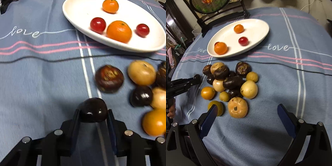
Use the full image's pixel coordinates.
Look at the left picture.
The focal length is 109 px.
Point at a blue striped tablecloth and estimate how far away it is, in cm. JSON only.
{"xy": [22, 78], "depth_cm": 13.2}
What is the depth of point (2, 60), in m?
0.134
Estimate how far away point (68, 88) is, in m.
0.144
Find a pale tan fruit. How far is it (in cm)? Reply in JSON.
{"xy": [141, 73], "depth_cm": 14.3}
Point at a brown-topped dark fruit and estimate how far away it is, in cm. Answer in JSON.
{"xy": [108, 78], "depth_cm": 13.9}
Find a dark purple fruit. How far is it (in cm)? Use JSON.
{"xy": [93, 109], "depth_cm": 11.0}
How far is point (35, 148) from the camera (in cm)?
6.1
